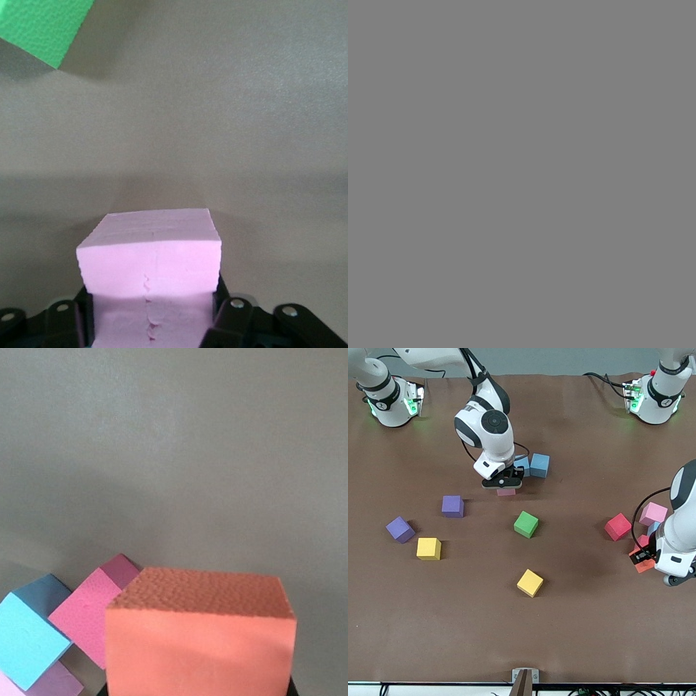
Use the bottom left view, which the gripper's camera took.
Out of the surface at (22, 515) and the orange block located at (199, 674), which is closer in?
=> the orange block located at (199, 674)
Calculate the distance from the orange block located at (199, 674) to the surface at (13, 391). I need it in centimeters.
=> 31.2 cm
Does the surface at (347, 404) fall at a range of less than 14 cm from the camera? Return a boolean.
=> false
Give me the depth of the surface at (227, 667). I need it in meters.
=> 0.113 m
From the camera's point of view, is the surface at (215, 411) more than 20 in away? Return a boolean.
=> false
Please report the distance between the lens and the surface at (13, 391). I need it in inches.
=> 13.6 in
